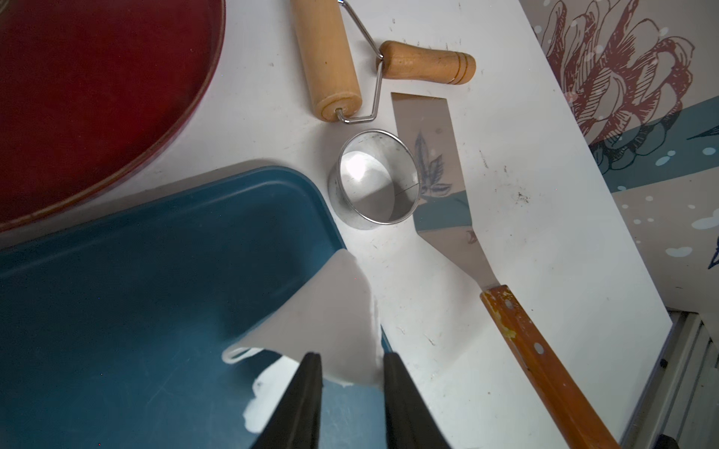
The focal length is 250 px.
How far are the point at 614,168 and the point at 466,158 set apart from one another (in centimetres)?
34.3

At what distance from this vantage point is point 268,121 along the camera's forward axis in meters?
0.20

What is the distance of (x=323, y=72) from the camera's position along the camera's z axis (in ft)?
0.61

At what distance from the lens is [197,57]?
0.594ft

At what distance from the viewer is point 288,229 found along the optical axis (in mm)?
184

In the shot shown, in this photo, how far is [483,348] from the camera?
23.7cm

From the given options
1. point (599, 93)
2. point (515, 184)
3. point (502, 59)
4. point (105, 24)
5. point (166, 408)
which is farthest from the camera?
point (599, 93)

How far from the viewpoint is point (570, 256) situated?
31.3 centimetres

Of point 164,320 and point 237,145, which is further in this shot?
point 237,145

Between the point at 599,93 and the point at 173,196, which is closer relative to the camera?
the point at 173,196

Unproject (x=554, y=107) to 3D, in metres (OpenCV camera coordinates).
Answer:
(0.284, -0.150, 0.359)

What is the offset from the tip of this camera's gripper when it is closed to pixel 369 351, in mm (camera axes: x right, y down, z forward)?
(6, 2, 13)

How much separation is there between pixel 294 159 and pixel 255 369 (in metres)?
0.14

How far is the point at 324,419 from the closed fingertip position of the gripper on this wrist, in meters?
0.11

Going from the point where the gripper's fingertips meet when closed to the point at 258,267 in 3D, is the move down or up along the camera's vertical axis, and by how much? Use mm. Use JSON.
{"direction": "up", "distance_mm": 20}

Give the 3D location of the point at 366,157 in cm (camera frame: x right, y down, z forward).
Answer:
(1.0, -5.2, 22.6)

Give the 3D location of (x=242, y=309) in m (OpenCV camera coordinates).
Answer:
(-0.073, 0.054, 0.163)

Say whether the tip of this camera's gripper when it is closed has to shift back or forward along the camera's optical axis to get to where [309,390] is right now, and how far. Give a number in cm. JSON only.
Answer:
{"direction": "back", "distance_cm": 2.2}

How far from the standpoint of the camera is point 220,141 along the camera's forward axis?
182 millimetres

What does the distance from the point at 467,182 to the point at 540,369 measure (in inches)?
6.54

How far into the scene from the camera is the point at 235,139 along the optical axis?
0.19m

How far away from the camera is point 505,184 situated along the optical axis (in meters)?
0.29

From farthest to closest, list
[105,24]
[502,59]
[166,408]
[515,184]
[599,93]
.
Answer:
[599,93] → [502,59] → [515,184] → [105,24] → [166,408]

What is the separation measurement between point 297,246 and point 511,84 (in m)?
0.34

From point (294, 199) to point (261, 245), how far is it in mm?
39

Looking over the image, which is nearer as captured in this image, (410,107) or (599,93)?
(410,107)

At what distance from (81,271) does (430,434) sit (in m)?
0.19
